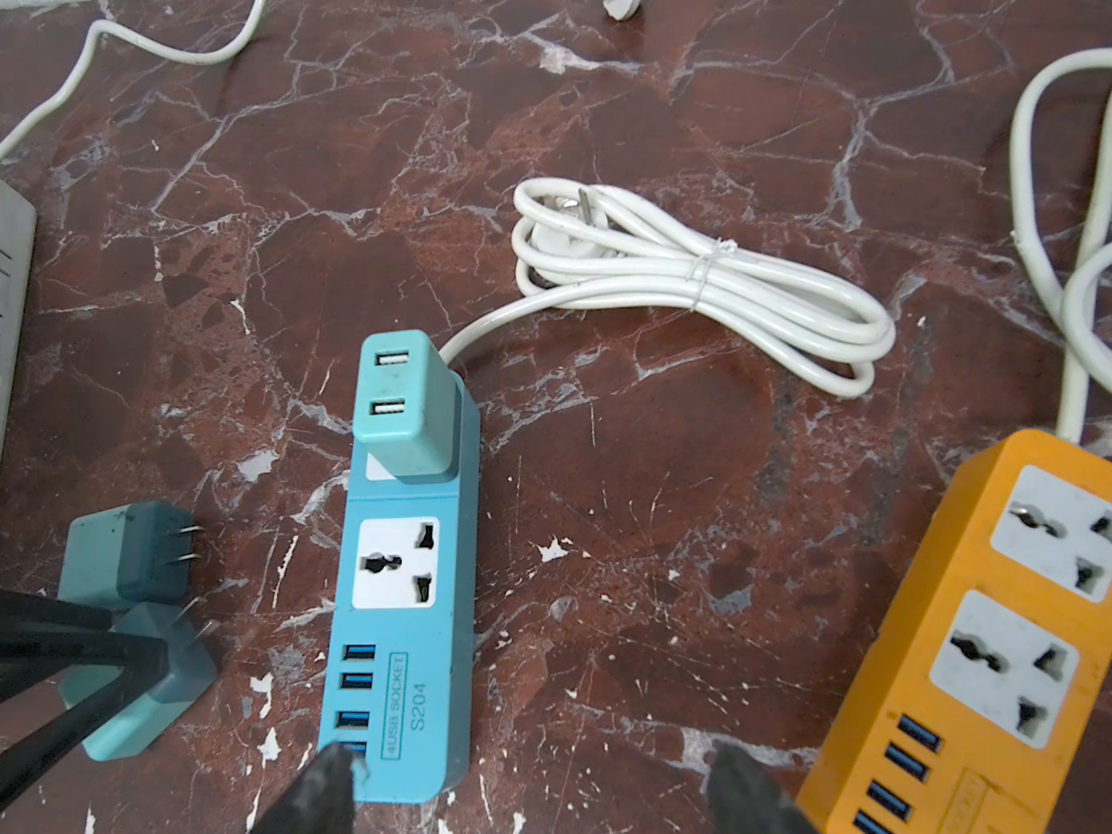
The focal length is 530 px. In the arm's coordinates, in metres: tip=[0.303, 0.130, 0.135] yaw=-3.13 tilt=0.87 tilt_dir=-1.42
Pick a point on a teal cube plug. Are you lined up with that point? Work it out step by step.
Teal cube plug: pixel (405, 429)
Spot straight below the gripper: (579, 734)
Gap right in the image ~ -0.051 m
Gap up in the image ~ 0.090 m
Image right, in the arm's axes = (cos(yaw), sin(yaw)) = (cos(-3.13), sin(-3.13)) = (-1.000, -0.012)
Image up, in the arm's axes = (-sin(yaw), cos(yaw)) = (0.012, -1.000)
Move = gap right * image right + gap up * image up = -0.051 * (-1.000, -0.012) + 0.090 * (0.012, -1.000) = (0.052, -0.089) m
New position = tip + move = (0.303, 0.130) + (0.052, -0.089) = (0.355, 0.041) m
Distance to move = sqrt(0.052**2 + (-0.089)**2) = 0.103 m
Lined up (within 0.02 m)? 0.103 >= 0.02, so no
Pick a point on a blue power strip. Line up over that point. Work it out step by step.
Blue power strip: pixel (405, 604)
Spot straight below the gripper: (579, 734)
Gap right in the image ~ -0.065 m
Gap up in the image ~ 0.043 m
Image right, in the arm's axes = (cos(yaw), sin(yaw)) = (cos(-3.13), sin(-3.13)) = (-1.000, -0.012)
Image up, in the arm's axes = (-sin(yaw), cos(yaw)) = (0.012, -1.000)
Move = gap right * image right + gap up * image up = -0.065 * (-1.000, -0.012) + 0.043 * (0.012, -1.000) = (0.066, -0.042) m
New position = tip + move = (0.303, 0.130) + (0.066, -0.042) = (0.369, 0.088) m
Distance to move = sqrt(0.066**2 + (-0.042)**2) = 0.078 m
Lined up before moving (within 0.02 m)? 0.078 >= 0.02, so no
